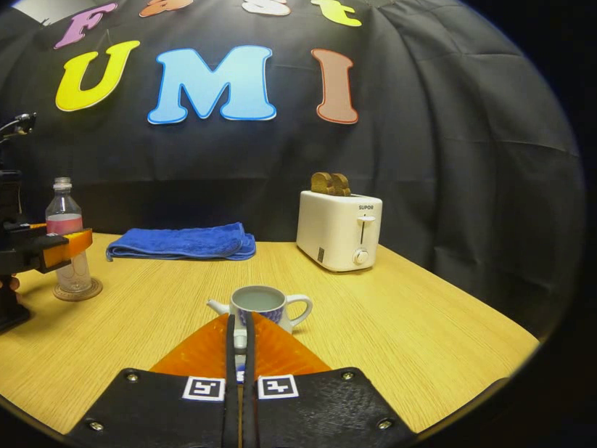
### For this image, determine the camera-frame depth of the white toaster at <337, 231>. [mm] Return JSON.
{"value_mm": 445}

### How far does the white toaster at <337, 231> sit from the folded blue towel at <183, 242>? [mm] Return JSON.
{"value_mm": 338}

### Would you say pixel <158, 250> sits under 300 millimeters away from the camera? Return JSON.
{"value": false}

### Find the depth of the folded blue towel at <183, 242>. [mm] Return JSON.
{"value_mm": 478}

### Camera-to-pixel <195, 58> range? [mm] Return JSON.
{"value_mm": 471}

